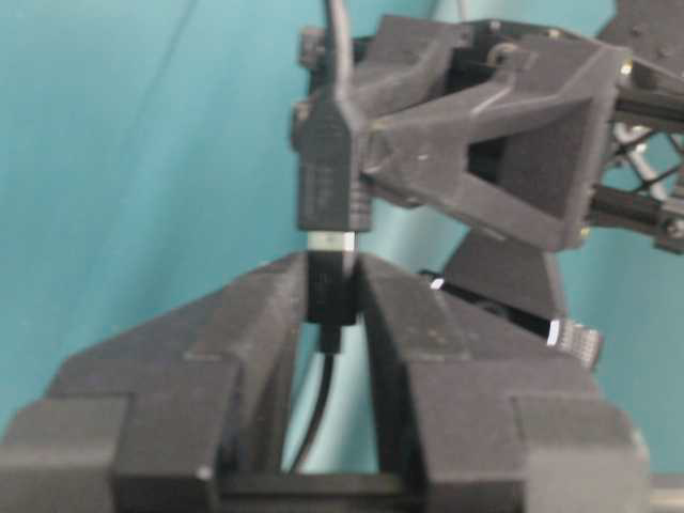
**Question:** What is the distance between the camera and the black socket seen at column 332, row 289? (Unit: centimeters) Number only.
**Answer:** 15.9

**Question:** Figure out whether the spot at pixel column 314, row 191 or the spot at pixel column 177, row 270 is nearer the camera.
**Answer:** spot at pixel column 314, row 191

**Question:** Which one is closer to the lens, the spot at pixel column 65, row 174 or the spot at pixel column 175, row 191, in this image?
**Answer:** spot at pixel column 65, row 174

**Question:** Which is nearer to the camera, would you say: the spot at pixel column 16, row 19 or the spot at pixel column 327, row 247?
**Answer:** spot at pixel column 327, row 247

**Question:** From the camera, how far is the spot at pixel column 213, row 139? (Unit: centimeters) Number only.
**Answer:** 36.1

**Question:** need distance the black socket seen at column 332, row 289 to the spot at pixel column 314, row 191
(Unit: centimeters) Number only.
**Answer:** 2.9

